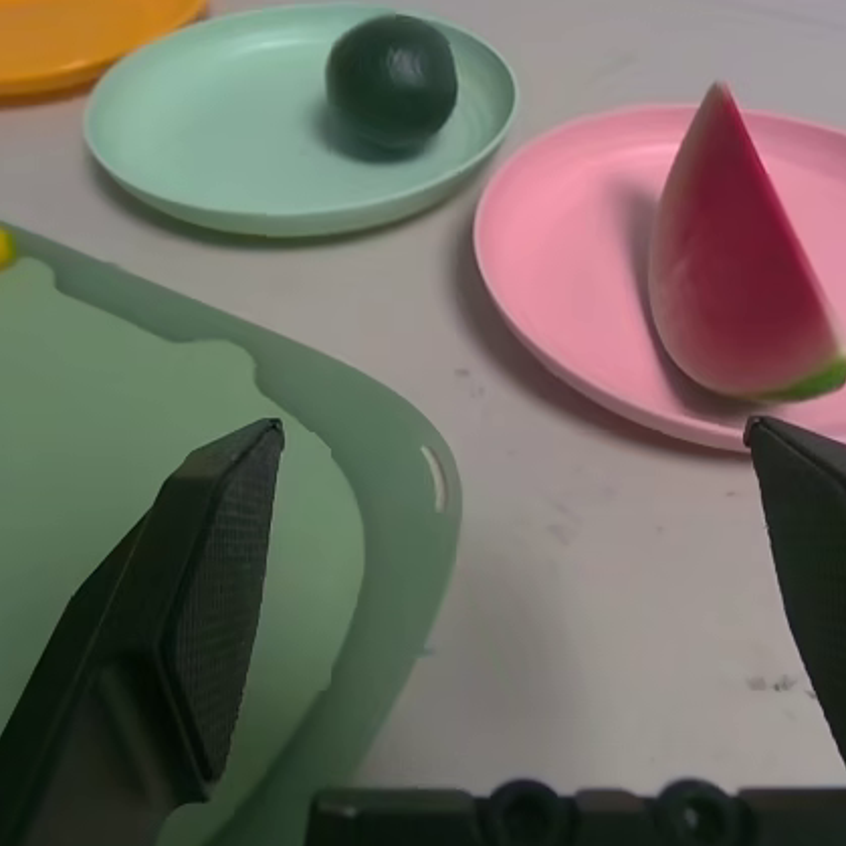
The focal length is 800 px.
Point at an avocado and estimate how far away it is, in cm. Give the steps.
Position in the image: (390, 67)
Opposite edges: (326, 81), (457, 81)
Size in pixels = 457 - 326 = 131 px
Physical size ≈ 5.8 cm
Depth = focal length × physical size / size in pixels = 800 × 5.8 / 131 = 35.4 cm
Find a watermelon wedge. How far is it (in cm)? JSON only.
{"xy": [746, 324], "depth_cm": 23.2}
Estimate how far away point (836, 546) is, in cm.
9.7
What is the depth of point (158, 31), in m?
0.431
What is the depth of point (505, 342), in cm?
29.1
